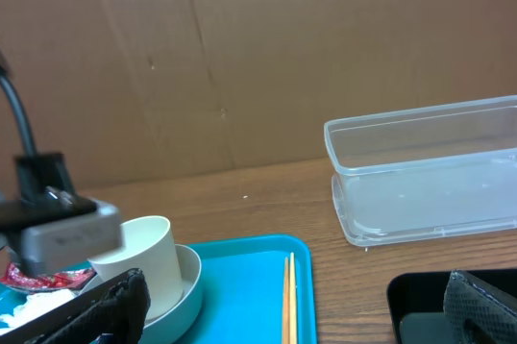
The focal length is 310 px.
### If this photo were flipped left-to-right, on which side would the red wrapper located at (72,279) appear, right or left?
right

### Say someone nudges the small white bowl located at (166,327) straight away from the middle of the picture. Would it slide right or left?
left

